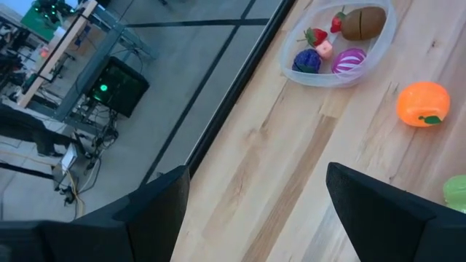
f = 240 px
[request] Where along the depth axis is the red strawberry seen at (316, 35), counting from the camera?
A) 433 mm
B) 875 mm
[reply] A
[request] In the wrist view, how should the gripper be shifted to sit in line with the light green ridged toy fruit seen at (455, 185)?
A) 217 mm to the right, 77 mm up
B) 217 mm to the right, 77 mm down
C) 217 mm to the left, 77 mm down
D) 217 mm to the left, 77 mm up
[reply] B
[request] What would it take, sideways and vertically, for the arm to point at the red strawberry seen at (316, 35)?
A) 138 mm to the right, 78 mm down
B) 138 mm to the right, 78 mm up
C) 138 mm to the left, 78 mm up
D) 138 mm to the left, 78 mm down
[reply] B
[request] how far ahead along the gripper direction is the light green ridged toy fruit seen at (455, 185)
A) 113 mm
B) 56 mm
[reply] A
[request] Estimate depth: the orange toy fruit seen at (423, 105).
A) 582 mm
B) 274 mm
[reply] B
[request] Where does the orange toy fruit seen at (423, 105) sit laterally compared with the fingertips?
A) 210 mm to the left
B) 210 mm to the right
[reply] B
